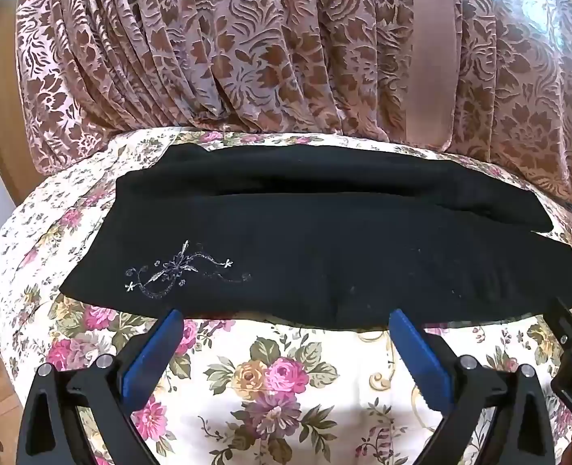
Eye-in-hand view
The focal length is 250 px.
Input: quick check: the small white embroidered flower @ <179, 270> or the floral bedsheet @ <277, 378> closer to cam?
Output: floral bedsheet
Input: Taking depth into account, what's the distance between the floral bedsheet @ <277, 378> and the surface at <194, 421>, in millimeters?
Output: 79
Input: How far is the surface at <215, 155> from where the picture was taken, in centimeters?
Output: 36.3
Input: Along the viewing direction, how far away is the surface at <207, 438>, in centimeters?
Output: 13.5
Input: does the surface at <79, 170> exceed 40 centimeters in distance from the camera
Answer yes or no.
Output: Yes.
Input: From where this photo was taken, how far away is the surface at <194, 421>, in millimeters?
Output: 144
